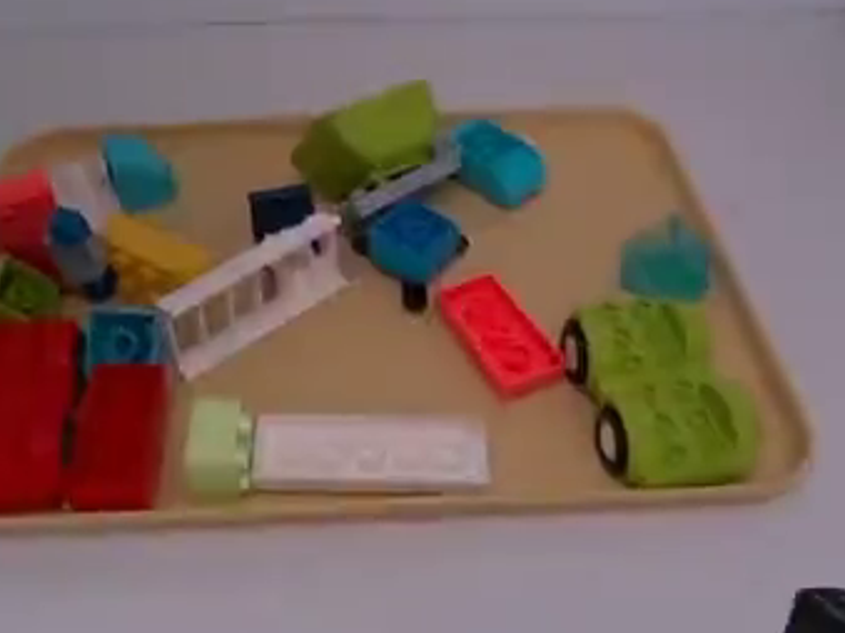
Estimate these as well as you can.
**Test: the car @ (686,427) width greater than 3.2 cm?
[A] No [B] Yes**
[B] Yes

**Distance of the wheel @ (609,427) from the lens?
[A] 68.4 cm [B] 40.6 cm**
[B] 40.6 cm

**From where this photo was taken, how far away is the car @ (686,427)?
[A] 39.9 cm [B] 84.1 cm**
[A] 39.9 cm

